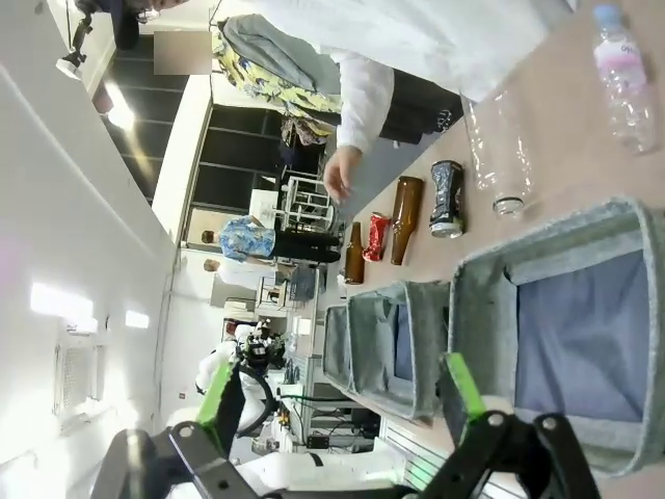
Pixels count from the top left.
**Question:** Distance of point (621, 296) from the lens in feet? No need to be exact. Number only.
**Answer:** 1

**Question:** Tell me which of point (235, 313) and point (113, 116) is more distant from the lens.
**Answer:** point (235, 313)

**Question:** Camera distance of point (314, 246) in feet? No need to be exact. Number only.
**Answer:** 15

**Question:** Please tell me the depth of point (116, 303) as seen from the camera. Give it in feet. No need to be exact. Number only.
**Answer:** 11

